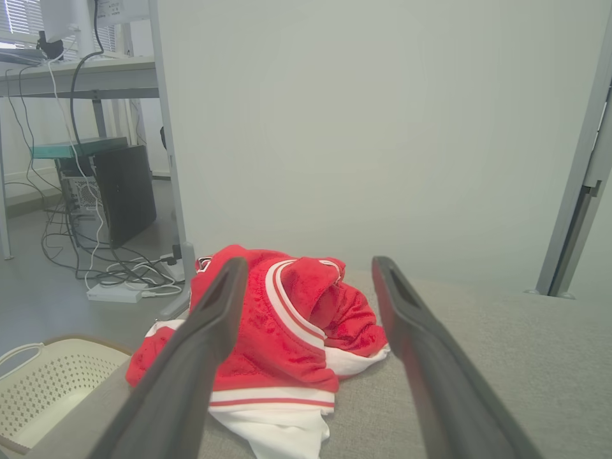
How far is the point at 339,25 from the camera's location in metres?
0.661

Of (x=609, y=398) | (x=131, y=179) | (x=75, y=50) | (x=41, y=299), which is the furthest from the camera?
(x=131, y=179)

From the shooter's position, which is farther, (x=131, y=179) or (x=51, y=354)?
(x=131, y=179)

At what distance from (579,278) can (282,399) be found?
0.756 m

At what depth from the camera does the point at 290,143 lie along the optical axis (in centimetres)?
77.0

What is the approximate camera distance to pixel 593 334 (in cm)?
33.3

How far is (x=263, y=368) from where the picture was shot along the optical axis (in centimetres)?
24.2

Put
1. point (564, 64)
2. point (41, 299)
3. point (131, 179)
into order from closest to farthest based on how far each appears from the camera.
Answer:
1. point (564, 64)
2. point (41, 299)
3. point (131, 179)

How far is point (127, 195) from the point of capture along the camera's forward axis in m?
1.661

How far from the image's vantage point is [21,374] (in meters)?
0.619

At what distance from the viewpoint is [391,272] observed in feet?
0.308

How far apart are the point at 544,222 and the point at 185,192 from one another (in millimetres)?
900

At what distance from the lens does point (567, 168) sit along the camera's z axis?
1.986 ft

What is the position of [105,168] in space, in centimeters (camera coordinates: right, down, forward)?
(-91.7, -28.0, 145.5)

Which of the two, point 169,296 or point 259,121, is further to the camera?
point 169,296

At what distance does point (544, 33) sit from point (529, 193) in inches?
11.77

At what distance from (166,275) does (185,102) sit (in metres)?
0.736

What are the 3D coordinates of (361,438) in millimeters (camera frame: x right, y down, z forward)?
(42, 160, 229)

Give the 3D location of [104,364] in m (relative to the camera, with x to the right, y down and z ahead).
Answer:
(-0.449, 0.303, 0.688)

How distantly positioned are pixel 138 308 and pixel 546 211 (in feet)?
4.011

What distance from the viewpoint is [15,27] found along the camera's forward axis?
2.005 meters

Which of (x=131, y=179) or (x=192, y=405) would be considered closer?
(x=192, y=405)

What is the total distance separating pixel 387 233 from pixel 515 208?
27.7cm
